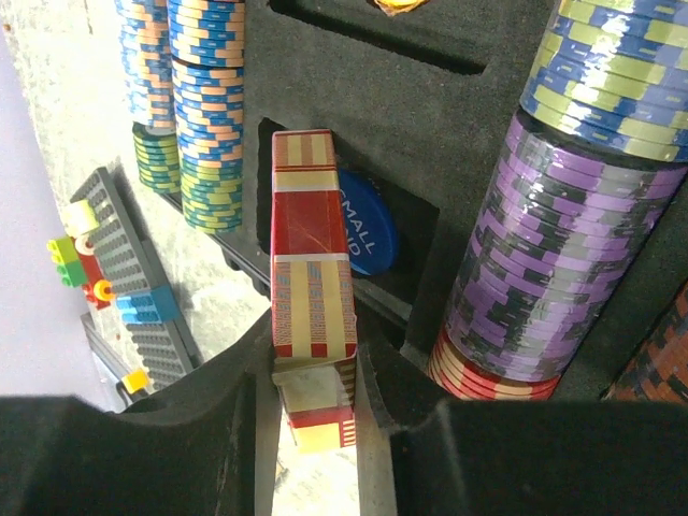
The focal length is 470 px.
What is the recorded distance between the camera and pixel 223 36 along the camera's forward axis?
17.8 centimetres

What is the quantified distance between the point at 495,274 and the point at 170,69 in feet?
0.60

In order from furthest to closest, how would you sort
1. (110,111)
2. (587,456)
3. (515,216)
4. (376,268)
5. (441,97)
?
(110,111) > (376,268) > (441,97) > (515,216) > (587,456)

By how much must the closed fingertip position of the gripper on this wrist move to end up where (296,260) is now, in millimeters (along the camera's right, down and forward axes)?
(-6, -17, -20)

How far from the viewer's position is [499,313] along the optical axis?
0.407 ft

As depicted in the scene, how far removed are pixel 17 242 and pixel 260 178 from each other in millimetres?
671

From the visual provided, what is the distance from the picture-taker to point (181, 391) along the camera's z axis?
0.256 ft

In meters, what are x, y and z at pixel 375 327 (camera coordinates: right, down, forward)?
(0.008, 0.018, 0.121)

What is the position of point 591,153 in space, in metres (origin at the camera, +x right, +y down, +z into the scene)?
(0.051, -0.022, 0.096)

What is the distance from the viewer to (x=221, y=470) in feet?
0.22

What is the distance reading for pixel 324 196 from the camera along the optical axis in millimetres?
144

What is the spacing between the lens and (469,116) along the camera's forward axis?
0.13 meters

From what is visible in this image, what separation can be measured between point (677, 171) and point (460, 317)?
0.06m

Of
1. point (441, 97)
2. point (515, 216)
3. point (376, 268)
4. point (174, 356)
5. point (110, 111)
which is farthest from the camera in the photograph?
point (174, 356)

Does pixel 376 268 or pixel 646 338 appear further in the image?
pixel 376 268

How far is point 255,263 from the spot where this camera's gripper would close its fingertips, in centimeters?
9.7

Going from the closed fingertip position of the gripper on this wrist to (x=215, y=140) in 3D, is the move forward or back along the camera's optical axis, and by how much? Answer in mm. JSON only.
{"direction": "forward", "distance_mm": 53}

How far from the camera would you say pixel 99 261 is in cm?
55.2

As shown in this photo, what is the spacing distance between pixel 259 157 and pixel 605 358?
0.491ft

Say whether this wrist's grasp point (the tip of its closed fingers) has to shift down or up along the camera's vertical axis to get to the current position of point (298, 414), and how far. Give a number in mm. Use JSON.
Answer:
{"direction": "down", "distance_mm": 25}

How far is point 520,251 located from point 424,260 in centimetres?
6.1

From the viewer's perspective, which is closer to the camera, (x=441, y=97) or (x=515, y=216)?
(x=515, y=216)

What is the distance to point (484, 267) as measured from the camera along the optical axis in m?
0.12

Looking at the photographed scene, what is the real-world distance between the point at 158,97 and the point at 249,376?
189 mm

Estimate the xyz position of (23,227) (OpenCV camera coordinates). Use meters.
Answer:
(-0.487, -0.047, 0.696)

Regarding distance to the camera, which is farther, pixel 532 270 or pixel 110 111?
pixel 110 111

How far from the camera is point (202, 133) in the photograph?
0.20 metres
